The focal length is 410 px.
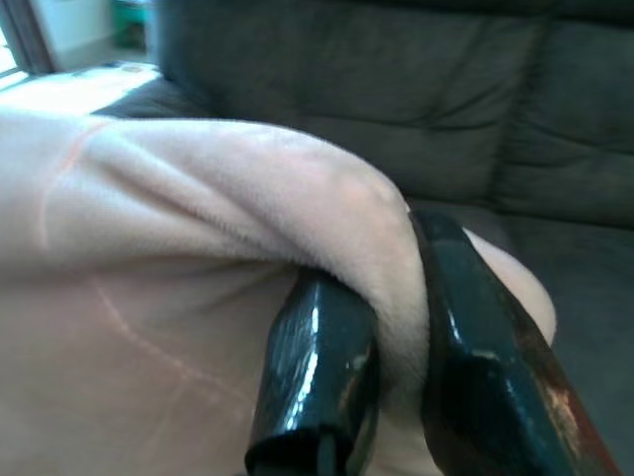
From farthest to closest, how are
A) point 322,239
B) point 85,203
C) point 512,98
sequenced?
point 512,98, point 85,203, point 322,239

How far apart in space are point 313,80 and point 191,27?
0.24 m

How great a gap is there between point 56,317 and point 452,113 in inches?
29.17

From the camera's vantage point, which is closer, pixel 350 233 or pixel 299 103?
pixel 350 233

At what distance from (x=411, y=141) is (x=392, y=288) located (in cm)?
72.6

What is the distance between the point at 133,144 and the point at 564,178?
0.83 metres

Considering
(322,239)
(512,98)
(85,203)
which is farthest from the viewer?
(512,98)

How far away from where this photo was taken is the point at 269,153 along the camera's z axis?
7.1cm

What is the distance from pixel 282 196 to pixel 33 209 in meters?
0.06

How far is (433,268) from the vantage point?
2.49 inches

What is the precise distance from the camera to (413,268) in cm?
6.3

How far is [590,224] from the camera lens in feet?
2.47

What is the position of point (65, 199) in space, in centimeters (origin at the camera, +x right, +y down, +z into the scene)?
(-5.5, -0.8, 8.7)

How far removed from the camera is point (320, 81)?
70.6 cm

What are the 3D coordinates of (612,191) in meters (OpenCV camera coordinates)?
(0.537, -0.085, 0.729)

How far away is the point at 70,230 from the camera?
0.09m

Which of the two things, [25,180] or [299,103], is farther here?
[299,103]

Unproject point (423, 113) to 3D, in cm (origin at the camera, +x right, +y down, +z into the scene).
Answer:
(19.3, -22.7, 72.6)

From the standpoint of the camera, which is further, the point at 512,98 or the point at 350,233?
the point at 512,98

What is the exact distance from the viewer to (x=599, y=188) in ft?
2.40

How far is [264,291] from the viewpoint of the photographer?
0.08m

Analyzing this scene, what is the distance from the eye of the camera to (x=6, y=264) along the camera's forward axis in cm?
9.5
